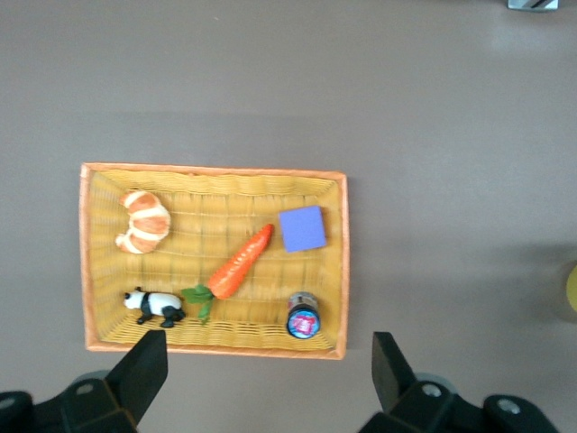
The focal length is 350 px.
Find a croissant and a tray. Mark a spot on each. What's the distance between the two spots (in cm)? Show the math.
Croissant: at (149, 225), depth ≈ 52.4 cm
Tray: at (217, 207), depth ≈ 57.2 cm
Gap across the image ≈ 9.8 cm
Depth gap = 57.2 - 52.4 = 4.8 cm
Total distance = sqrt(gap across the image^2 + depth gap^2) = sqrt(9.8^2 + 4.8^2) = 10.9 cm
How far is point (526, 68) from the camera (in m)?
0.57
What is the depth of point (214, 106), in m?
0.57
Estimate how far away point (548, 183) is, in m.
0.58
